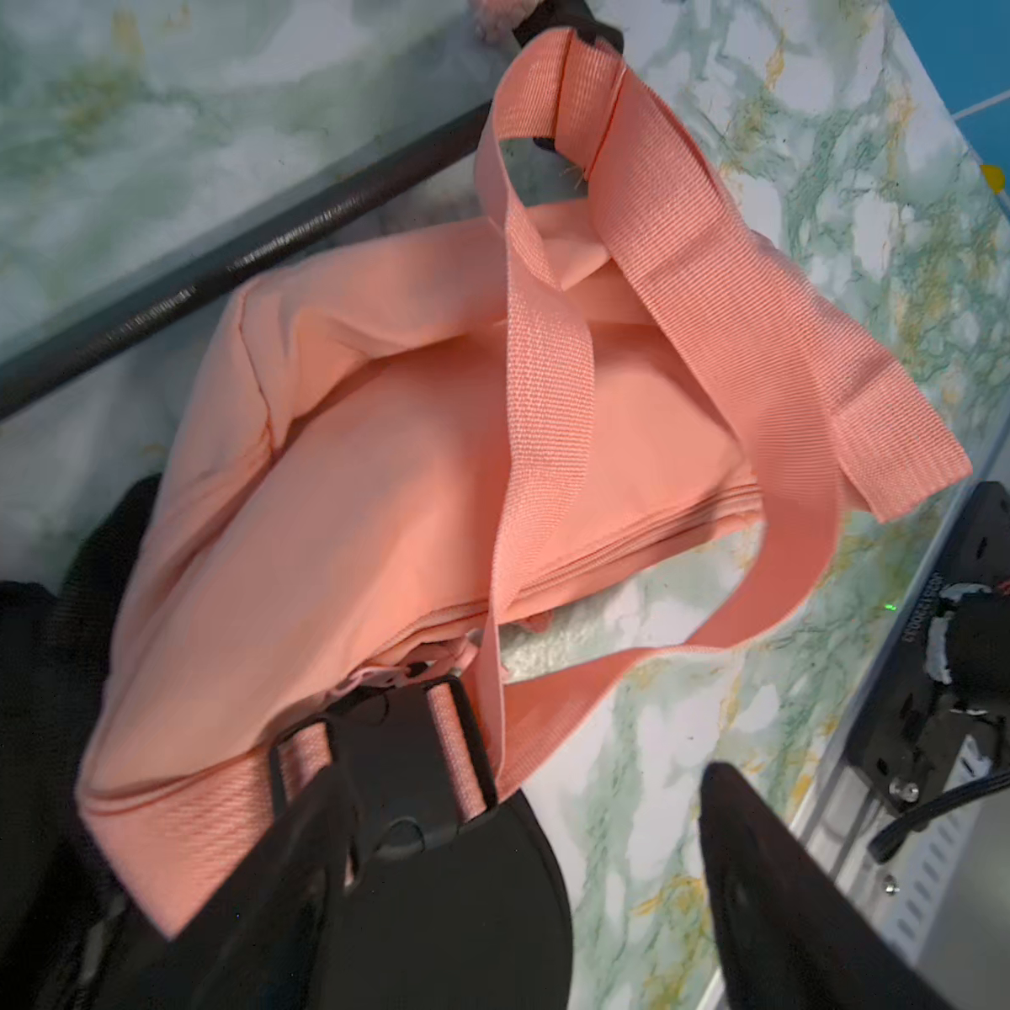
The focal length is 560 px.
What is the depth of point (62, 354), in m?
0.178
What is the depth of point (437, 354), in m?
0.206
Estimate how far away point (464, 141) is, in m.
0.234
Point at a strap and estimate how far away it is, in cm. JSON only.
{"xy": [720, 292], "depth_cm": 19.5}
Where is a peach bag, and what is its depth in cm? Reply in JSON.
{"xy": [379, 436], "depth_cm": 18.6}
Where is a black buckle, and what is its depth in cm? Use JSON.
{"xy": [379, 724], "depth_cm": 16.6}
